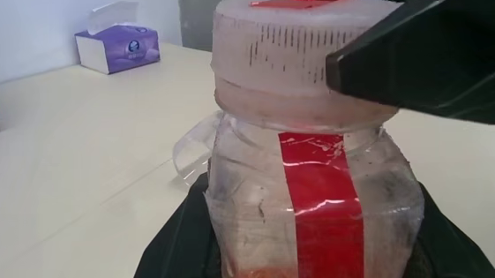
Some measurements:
With respect to the camera, is the tissue box at pixel (123, 47) moved farther or closer when it's brought to the bottle?
Answer: closer
The tissue box at pixel (123, 47) narrower than 4cm? (Y/N)
Answer: N
Reply with right or left: which side of the tissue box at pixel (123, 47) is the bottle on in the image?
Answer: right
In which direction, left or right, would the red strip need to slide to be horizontally centred in this wrist-camera image?
Answer: left
To be placed on the tissue box at pixel (123, 47), does the red strip have to go down or up in the frame?
Answer: up
